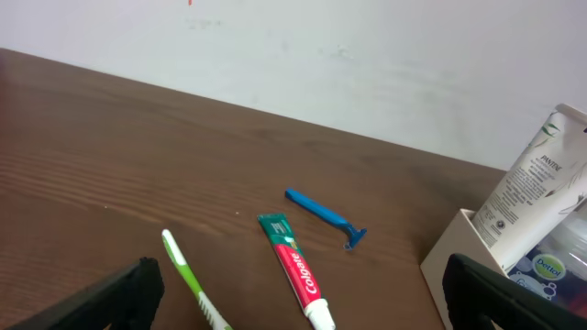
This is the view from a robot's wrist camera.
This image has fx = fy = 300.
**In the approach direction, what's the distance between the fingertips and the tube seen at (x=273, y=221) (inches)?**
Approximately 8.0 in

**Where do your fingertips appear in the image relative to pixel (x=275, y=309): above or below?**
Above

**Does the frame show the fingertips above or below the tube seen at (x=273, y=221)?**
Below

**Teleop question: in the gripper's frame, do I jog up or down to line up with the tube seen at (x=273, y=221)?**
Down

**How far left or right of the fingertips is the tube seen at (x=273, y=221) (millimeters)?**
25 mm left

